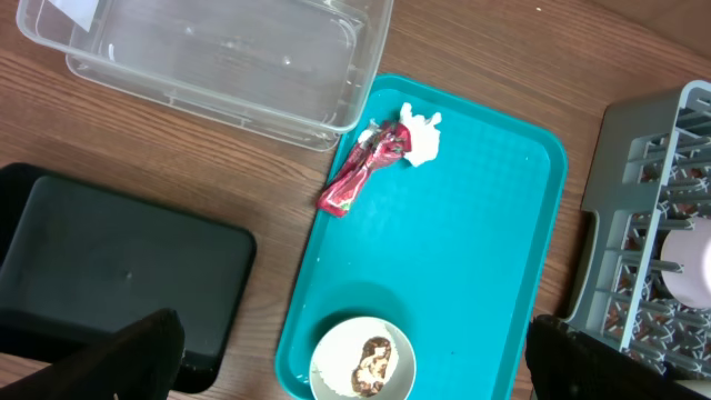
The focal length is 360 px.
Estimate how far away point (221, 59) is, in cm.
43.7
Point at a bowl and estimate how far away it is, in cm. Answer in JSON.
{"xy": [337, 356], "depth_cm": 42.7}
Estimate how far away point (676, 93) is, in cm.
42.5
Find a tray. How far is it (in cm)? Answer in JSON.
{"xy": [428, 260], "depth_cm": 46.6}
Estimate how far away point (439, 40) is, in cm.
48.3
